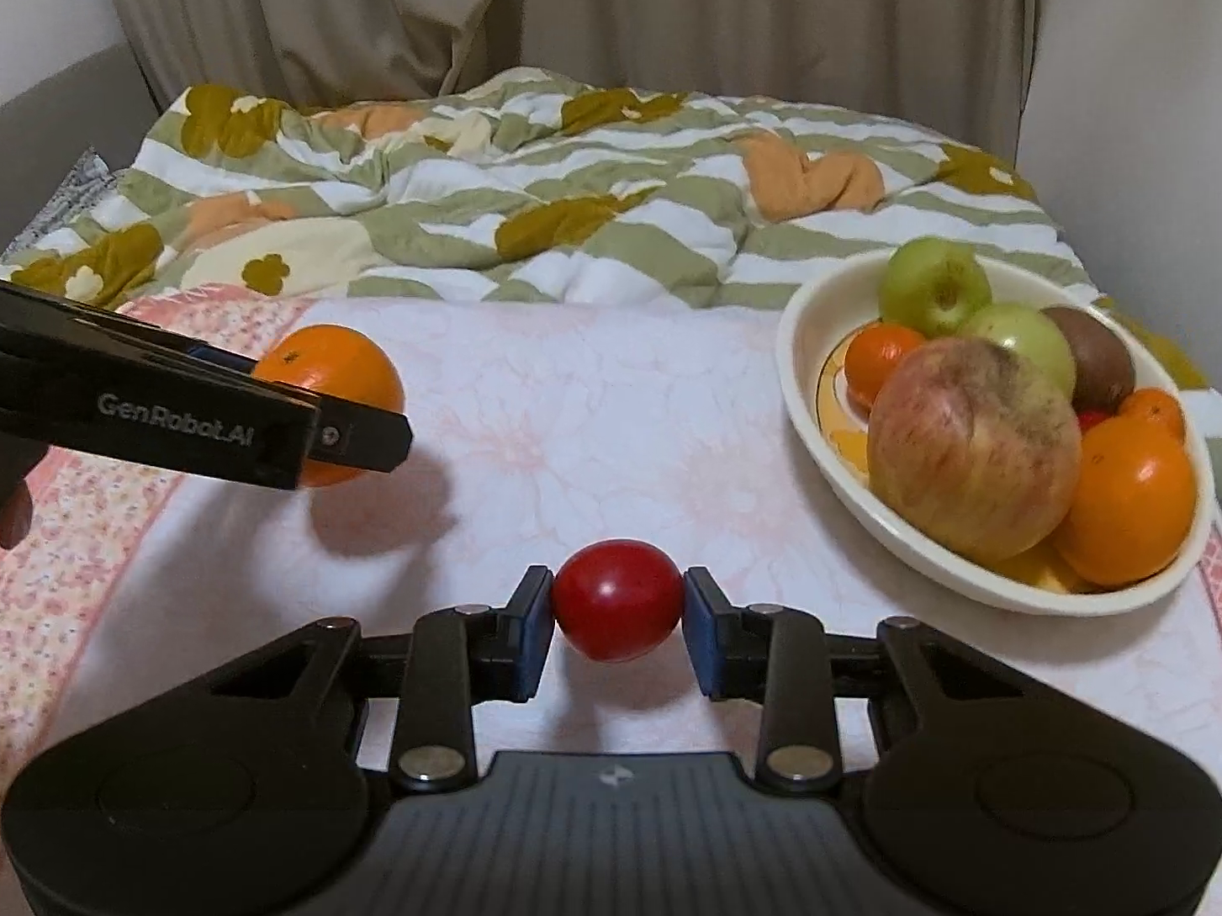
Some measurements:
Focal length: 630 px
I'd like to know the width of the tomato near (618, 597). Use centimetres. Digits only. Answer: 2.9
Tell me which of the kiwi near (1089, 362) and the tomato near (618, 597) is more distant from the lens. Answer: kiwi
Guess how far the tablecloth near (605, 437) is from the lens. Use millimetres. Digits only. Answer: 245
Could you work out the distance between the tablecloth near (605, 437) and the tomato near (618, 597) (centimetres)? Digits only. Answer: 12.1
